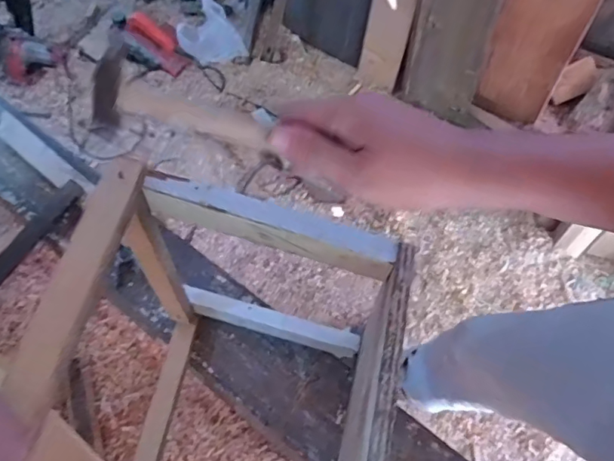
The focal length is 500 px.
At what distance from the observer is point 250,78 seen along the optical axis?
1.581 m

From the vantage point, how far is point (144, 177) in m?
0.418

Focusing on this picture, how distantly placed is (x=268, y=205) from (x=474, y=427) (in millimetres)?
985

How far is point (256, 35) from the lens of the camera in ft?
5.808

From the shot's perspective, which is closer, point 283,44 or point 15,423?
point 15,423

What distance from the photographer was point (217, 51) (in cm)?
158.5

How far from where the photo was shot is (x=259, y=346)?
2.272ft

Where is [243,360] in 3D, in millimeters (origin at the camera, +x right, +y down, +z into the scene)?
(-88, 180, 693)

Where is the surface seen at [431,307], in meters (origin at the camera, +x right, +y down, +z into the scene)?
(0.325, 0.200, 1.283)

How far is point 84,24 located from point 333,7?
0.894 m

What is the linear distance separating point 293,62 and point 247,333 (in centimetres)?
113.9

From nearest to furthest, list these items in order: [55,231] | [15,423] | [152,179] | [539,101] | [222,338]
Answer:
1. [15,423]
2. [152,179]
3. [222,338]
4. [55,231]
5. [539,101]

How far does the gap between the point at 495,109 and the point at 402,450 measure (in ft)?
3.786

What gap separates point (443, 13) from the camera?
1.288 m

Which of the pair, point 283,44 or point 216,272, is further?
point 283,44

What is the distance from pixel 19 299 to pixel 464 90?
1242mm

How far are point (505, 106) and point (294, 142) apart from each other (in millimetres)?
1310

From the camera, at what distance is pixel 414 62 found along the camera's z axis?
4.654ft

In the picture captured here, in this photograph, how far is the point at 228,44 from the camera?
1.551 meters

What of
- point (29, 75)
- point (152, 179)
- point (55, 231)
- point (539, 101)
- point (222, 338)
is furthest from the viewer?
point (29, 75)

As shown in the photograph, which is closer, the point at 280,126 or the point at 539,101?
the point at 280,126

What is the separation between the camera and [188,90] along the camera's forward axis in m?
1.573

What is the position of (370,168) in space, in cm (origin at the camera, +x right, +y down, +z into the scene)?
(4.1, -3.9, 31.4)
